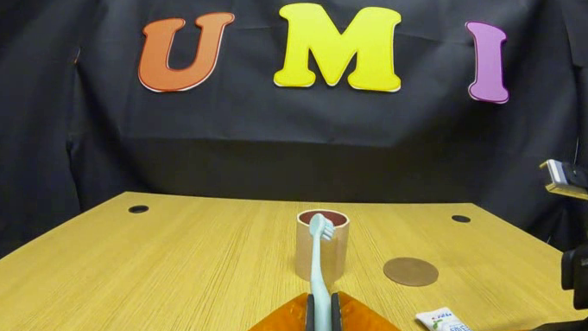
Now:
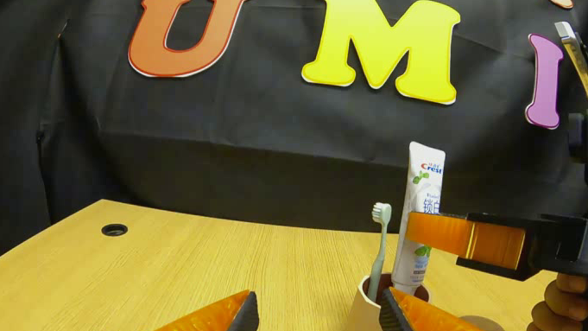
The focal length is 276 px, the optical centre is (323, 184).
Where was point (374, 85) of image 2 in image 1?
[330, 83]
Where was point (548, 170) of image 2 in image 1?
[508, 141]
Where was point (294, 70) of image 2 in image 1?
[268, 77]
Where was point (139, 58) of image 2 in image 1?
[147, 77]
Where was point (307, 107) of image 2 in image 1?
[281, 105]
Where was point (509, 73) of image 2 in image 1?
[451, 59]
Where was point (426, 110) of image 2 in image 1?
[379, 97]
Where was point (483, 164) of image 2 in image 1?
[433, 137]
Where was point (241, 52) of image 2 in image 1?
[226, 66]
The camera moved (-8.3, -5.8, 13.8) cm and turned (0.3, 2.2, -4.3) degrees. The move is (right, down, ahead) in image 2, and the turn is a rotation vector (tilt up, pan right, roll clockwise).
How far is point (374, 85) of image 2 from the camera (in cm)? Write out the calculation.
Same point in image 1: (330, 83)
Lens distortion: too large to triangulate
Depth ≈ 48.8 cm
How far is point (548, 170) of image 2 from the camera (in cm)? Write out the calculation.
Same point in image 1: (508, 141)
Lens distortion: too large to triangulate
Depth ≈ 55.1 cm
